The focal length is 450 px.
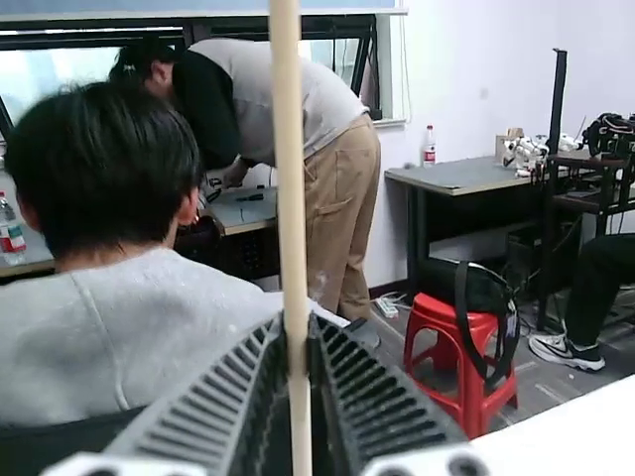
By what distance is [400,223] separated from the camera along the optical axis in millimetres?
2539

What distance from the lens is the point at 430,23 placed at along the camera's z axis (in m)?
2.348

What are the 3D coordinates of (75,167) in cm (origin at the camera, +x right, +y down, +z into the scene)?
(-24.4, -7.2, 45.3)

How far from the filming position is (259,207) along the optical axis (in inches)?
70.76

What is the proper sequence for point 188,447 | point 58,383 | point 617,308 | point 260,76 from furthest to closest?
point 617,308 > point 260,76 > point 58,383 > point 188,447

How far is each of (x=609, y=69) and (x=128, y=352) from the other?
3.110 m

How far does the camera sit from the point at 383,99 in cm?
245.0

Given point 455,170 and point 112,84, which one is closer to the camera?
point 112,84

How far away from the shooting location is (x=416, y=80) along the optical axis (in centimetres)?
241.0

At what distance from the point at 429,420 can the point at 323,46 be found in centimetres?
244.4

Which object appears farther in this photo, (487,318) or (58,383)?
(487,318)

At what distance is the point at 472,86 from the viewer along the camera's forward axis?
2530 mm

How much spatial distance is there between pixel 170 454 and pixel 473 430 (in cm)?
164.3

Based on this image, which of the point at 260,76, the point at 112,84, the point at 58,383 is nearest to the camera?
the point at 58,383

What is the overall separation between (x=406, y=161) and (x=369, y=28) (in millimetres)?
719

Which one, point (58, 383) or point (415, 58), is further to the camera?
point (415, 58)

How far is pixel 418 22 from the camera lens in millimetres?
2324

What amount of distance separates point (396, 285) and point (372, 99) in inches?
41.67

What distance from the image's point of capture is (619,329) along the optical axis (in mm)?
2123

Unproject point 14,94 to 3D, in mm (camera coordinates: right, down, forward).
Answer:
(-1228, -584, 1810)

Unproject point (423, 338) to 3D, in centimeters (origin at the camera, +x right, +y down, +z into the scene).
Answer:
(47.2, 44.9, 202.3)

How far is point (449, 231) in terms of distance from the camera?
8.271 feet

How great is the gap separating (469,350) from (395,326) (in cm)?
81.9
